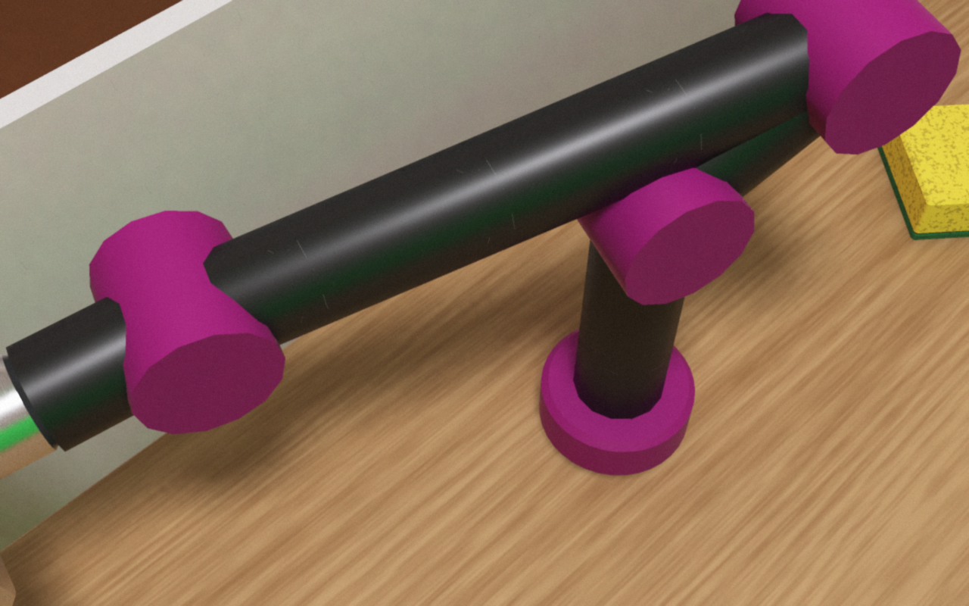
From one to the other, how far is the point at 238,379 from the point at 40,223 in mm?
265

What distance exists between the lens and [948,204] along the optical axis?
30.07 inches

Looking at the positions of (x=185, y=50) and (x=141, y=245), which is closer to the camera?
(x=141, y=245)

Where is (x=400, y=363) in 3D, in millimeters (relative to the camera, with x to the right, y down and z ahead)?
(-51, 37, 732)

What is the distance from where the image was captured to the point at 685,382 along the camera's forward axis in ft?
2.243

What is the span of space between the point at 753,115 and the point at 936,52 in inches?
3.10

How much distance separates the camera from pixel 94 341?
496 mm

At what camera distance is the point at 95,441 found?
882 millimetres

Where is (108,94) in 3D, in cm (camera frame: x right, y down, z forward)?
(-21.7, -12.0, 69.0)

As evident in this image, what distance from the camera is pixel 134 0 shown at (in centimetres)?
190.3

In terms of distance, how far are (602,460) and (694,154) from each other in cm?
21.9

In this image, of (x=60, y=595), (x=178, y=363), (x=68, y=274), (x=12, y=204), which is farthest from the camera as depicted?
(x=68, y=274)

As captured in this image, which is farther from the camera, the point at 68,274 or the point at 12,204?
the point at 68,274

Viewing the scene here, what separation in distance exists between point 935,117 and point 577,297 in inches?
10.88

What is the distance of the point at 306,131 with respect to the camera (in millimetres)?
839

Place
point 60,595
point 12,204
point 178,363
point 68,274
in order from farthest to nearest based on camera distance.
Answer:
point 68,274 → point 12,204 → point 60,595 → point 178,363

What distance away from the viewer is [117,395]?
0.501 metres

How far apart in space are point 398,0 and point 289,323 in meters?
0.379

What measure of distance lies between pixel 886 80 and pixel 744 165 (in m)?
0.068

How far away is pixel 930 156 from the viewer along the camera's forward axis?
78.5 cm

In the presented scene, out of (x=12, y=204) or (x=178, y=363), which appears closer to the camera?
(x=178, y=363)

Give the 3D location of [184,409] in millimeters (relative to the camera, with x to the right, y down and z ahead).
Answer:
(-129, 46, 515)

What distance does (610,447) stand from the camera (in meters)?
0.661
